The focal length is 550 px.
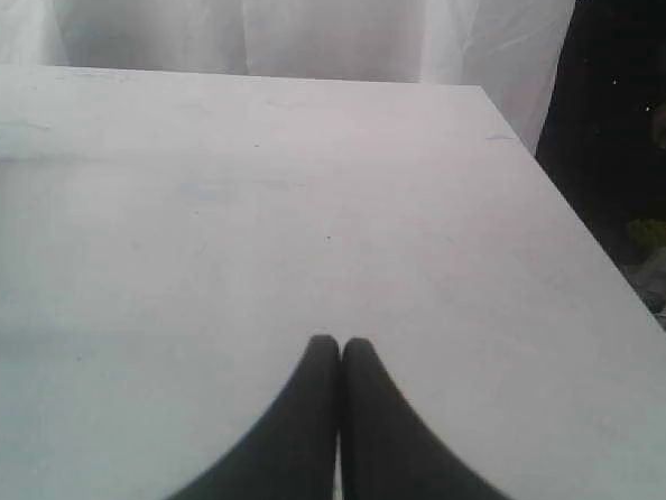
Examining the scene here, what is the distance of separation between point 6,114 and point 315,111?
12.33 inches

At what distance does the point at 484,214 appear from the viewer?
450 mm

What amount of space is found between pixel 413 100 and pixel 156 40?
34.8 centimetres

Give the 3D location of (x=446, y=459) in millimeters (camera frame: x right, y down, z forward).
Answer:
(15, 28, 76)

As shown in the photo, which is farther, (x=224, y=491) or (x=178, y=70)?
(x=178, y=70)

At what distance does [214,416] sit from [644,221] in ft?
4.953

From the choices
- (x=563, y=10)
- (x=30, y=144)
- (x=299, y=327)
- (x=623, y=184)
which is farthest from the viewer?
(x=623, y=184)

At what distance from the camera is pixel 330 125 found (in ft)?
1.894

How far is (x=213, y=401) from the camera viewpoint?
11.71 inches

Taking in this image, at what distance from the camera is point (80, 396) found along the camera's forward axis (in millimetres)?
298

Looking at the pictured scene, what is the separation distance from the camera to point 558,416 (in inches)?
11.65

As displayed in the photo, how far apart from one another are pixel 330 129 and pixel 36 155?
10.80 inches

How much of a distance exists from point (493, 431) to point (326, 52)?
1.905 feet

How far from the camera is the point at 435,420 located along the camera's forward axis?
0.292m

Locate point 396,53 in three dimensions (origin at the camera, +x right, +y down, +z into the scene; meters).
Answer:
(0.086, -0.266, 0.740)

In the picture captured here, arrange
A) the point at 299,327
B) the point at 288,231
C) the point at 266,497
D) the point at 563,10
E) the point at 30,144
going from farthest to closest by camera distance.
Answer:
the point at 563,10
the point at 30,144
the point at 288,231
the point at 299,327
the point at 266,497

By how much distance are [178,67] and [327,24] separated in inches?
8.23

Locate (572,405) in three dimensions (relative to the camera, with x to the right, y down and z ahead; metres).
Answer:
(0.129, 0.084, 0.302)

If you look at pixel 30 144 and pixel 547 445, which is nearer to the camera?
pixel 547 445

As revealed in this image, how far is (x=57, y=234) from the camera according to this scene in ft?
1.340

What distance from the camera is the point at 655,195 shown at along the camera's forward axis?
1444 mm

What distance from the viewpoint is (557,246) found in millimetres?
417
